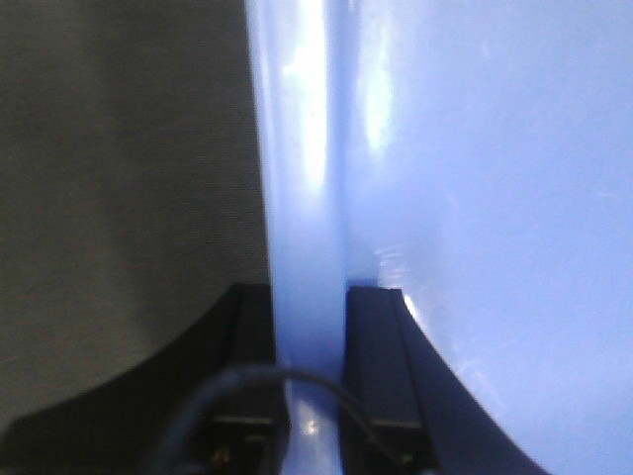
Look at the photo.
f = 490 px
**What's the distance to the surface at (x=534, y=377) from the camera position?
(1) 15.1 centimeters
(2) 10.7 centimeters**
(1)

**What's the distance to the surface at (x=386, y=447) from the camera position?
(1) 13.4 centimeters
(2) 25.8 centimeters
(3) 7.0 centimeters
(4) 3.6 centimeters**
(3)

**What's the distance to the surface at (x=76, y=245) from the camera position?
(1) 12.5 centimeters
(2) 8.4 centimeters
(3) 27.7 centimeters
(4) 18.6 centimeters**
(3)

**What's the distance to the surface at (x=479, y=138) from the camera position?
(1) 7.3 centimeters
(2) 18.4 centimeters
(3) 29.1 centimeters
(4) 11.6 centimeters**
(4)

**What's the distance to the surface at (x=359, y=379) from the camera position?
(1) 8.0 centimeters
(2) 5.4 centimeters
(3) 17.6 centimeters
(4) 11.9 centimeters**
(1)

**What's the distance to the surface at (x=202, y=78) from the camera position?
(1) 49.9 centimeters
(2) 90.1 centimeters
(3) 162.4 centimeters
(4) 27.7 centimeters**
(4)

